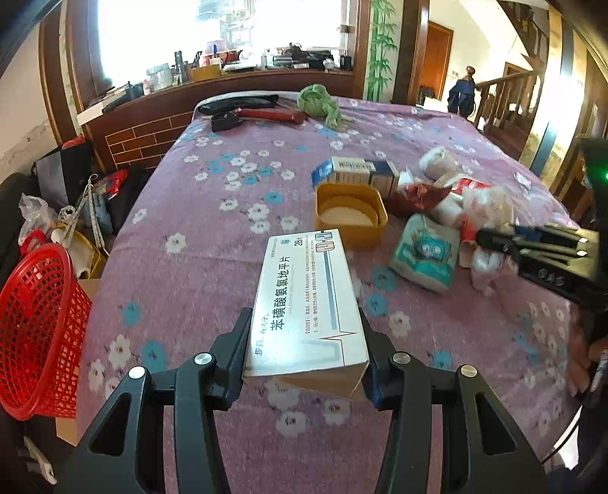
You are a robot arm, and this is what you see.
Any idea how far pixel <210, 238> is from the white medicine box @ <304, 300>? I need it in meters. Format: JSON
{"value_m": 0.140}
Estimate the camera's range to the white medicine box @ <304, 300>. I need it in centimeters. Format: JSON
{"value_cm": 10.7}
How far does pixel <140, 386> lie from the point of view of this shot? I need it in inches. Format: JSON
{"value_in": 2.1}
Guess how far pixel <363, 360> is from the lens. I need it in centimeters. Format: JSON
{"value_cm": 7.4}
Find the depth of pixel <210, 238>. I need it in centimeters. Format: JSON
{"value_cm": 21.0}
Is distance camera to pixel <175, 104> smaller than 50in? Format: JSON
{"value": true}
